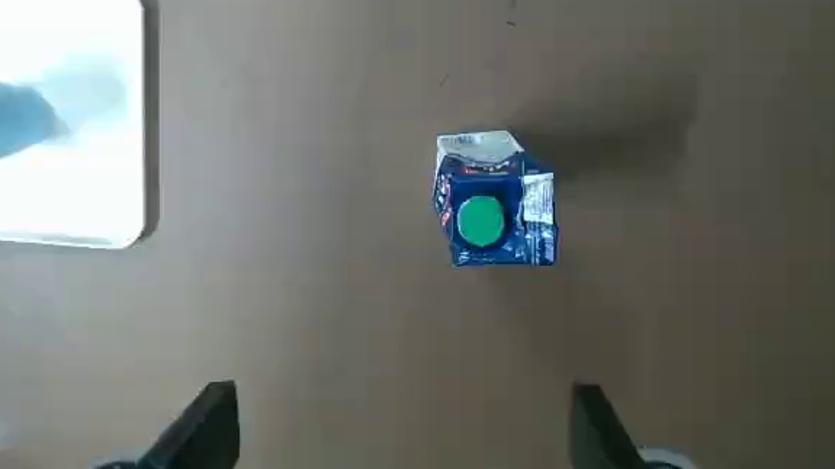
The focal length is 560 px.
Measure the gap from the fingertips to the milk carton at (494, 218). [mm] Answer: 233 mm
